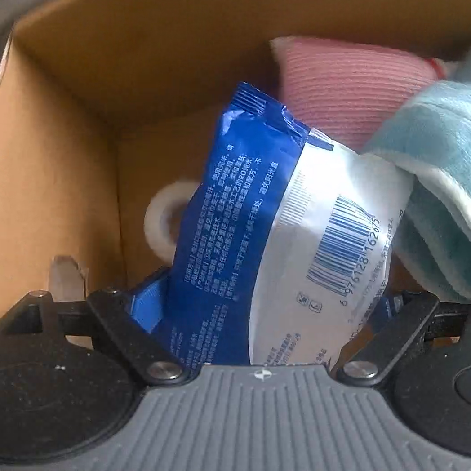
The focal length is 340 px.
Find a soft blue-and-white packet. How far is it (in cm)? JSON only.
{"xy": [289, 224], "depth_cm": 11.2}
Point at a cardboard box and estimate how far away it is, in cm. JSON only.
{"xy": [117, 80], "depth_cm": 15.7}
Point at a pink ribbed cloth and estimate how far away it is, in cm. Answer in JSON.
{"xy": [341, 88], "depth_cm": 14.6}
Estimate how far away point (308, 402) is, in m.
0.053
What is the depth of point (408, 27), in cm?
15.7
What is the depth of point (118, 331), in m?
0.075
